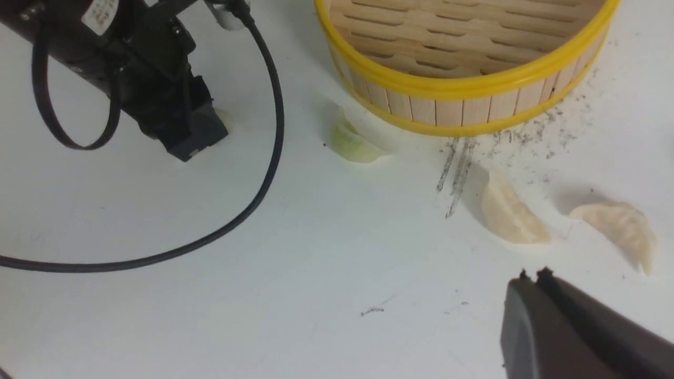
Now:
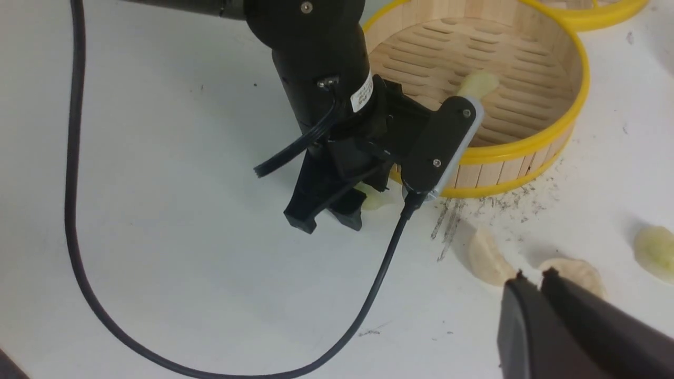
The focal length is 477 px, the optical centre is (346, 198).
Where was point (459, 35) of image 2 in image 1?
out of view
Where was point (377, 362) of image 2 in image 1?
[382, 345]
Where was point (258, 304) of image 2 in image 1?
[244, 287]
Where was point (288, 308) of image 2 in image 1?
[277, 289]
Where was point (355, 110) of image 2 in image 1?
moved
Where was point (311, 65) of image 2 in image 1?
moved
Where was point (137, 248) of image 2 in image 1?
[107, 234]
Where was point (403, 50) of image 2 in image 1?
out of view
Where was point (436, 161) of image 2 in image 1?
moved
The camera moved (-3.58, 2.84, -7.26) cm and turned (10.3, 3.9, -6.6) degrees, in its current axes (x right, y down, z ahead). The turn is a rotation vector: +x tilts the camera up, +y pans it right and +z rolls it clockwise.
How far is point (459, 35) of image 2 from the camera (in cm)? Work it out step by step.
Match in image 1: out of view, so can't triangulate
Depth by eye: about 51.7 cm
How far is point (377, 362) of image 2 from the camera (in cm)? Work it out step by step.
Match in image 1: (382, 345)
Lens distortion: small
Without the rotation = (382, 345) rotated by (-10.3, -3.9, 6.6) degrees = (327, 447)
Shift in y = 447 - 362 = 85 px
Pixels from centre = 447 - 198 = 249 px
Depth = (focal length * move down - pixels from centre * move ahead) / shift = (477 * 2.84 - 249 * (-7.26)) / 85 = (1354.68 - (-1807.74)) / 85 = 3162.42 / 85 = 37.2 cm
